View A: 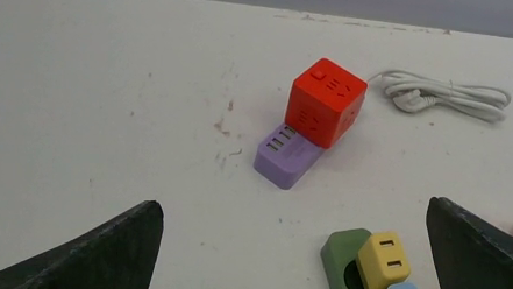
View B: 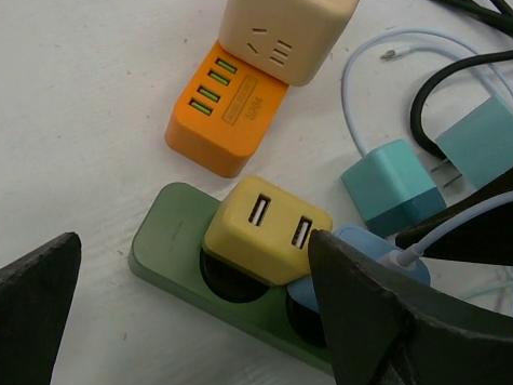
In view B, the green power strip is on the left.
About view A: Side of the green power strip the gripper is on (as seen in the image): left
